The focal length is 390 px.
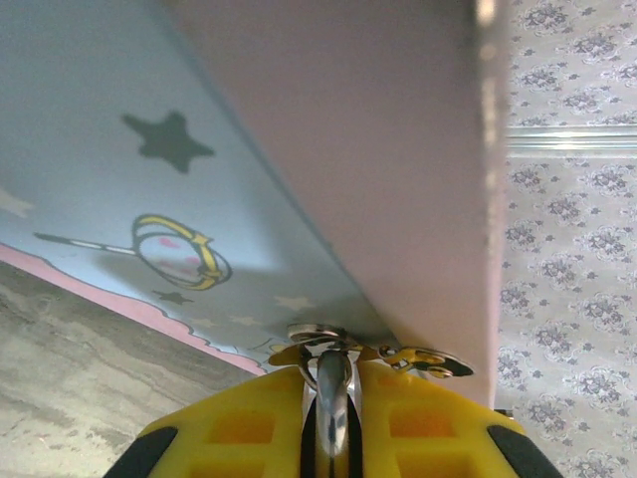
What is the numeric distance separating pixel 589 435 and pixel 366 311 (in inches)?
26.07

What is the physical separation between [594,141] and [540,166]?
0.09m

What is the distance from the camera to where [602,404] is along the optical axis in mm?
562

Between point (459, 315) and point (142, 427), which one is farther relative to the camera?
point (142, 427)

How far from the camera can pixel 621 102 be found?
60.8 cm

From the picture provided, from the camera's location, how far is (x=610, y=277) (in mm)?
618

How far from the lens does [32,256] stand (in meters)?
0.08

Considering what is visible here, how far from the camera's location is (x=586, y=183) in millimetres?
681

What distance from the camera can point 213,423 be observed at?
0.217 feet

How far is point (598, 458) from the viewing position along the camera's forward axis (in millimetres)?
541

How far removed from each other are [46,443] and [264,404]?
0.207 ft

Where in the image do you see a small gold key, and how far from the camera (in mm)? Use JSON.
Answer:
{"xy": [423, 359], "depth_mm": 85}

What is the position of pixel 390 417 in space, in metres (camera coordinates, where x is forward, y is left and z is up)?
(0.067, -0.012, -0.030)

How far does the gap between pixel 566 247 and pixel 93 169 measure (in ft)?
2.46

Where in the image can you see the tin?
(148, 200)

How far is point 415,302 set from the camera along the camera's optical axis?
0.07 metres

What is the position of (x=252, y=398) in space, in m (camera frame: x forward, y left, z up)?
(0.073, 0.013, -0.030)

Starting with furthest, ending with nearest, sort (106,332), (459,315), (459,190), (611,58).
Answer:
(611,58)
(106,332)
(459,315)
(459,190)

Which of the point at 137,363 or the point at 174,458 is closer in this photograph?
the point at 174,458
